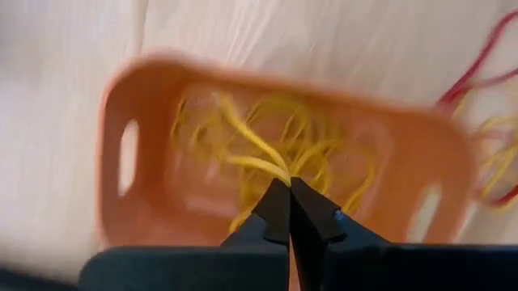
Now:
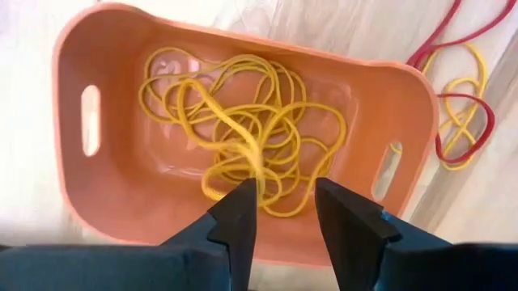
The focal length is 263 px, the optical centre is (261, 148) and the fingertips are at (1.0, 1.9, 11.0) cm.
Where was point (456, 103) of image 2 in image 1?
[495, 144]
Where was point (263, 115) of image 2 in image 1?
[292, 152]
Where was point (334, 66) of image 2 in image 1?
[365, 108]
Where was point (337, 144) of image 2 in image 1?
[368, 182]
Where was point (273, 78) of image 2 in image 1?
[303, 117]
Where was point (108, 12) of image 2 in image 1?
[153, 65]
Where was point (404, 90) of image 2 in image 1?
[434, 135]
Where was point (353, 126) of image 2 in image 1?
[384, 166]
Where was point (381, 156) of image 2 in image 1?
[417, 197]
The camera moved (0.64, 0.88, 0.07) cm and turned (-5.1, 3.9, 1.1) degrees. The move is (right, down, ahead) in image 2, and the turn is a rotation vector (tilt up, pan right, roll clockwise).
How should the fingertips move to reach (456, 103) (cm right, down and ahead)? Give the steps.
In image 1: (495, 144)
Lens distortion: small
With the camera's turn undone = (495, 144) rotated by (5.1, -3.9, -1.1) degrees = (466, 117)
Disparity in y = 117 − 103 = 14 px
Pixels from centre = 117 − 148 = -31 px
Depth = (focal length × move down − pixels from centre × move ahead) / disparity = (263 × 0.88 − (-31) × 0.07) / 14 = (231.44 − (-2.17)) / 14 = 233.61 / 14 = 16.7 cm
Right of the camera ≈ 12.6 cm
Down from the camera ≈ -2.9 cm
From the fingertips = (right, down, depth) − fingertips = (12.6, -2.9, 16.7) − (1.0, 1.9, 11.0) = (11.6, -4.8, 5.7) cm
Between the fingers? no
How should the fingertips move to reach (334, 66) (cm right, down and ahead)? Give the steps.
In image 1: (365, 108)
Lens distortion: small
With the camera's turn undone = (365, 108) rotated by (5.1, -3.9, -1.1) degrees = (345, 83)
Disparity in y = 83 − 66 = 17 px
Pixels from centre = 83 − 148 = -65 px
Depth = (focal length × move down − pixels from centre × move ahead) / disparity = (263 × 0.88 − (-65) × 0.07) / 17 = (231.44 − (-4.55)) / 17 = 235.99 / 17 = 13.9 cm
Right of the camera = (x − centre x) × depth / focal length = (334 − 261) × 13.9 / 263 = 3.9 cm
Down from the camera = (y − centre y) × depth / focal length = (66 − 148) × 13.9 / 263 = -4.3 cm
From the fingertips = (right, down, depth) − fingertips = (3.9, -4.3, 13.9) − (1.0, 1.9, 11.0) = (2.9, -6.2, 2.9) cm
Between the fingers? no
